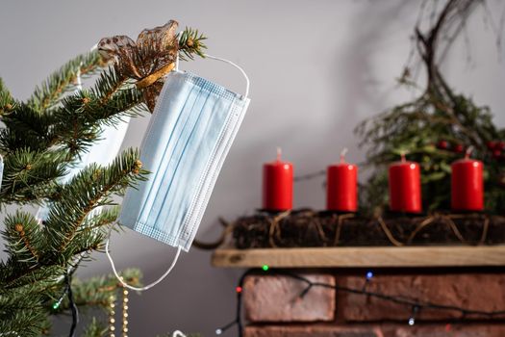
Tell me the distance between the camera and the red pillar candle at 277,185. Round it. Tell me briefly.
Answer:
About 1.5 m from the camera.
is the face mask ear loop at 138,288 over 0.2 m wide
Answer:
nope
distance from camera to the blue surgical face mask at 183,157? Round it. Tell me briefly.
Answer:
About 1.0 m from the camera.
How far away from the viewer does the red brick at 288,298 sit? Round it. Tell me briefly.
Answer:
1.5 m or so.
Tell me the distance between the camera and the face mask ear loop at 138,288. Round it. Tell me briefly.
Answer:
Around 1.2 m.
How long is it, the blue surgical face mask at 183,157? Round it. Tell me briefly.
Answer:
My estimate is 0.3 m.
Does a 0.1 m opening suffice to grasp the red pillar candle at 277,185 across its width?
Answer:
yep
